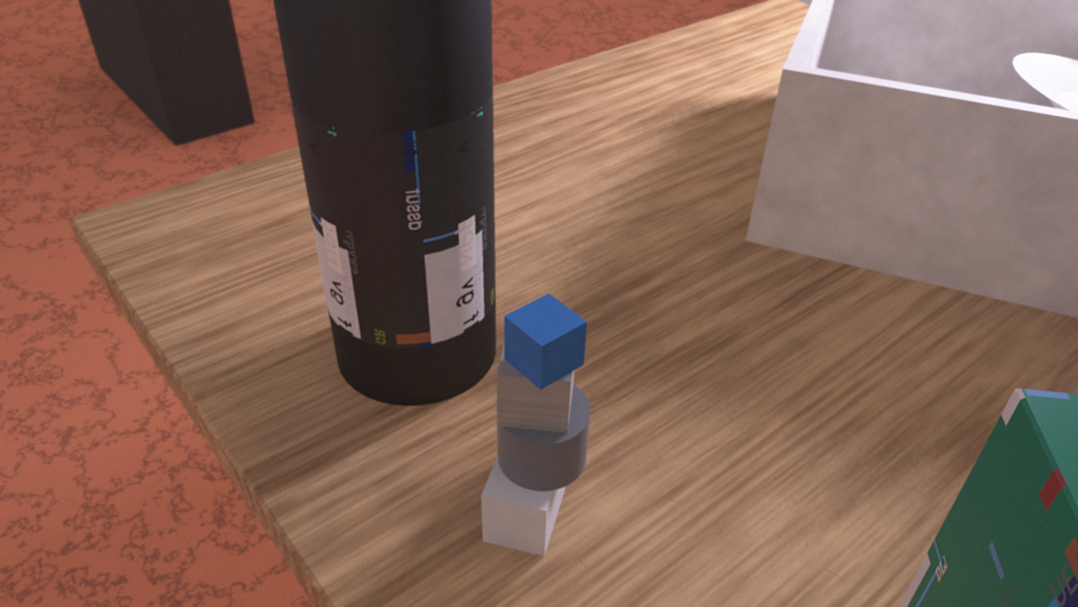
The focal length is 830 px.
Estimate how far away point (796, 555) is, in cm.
36.2
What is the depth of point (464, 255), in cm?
38.3
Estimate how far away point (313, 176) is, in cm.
36.0
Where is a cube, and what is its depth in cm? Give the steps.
Location: (544, 340)
Opposite edges: (508, 361), (582, 318)
Apparent size = √((582 − 508)² + (361 − 318)²) = 86 px
Actual size ≈ 3.4 cm
Depth = focal length × actual size ÷ apparent size = 830 × 3.4 ÷ 86 = 32.8 cm
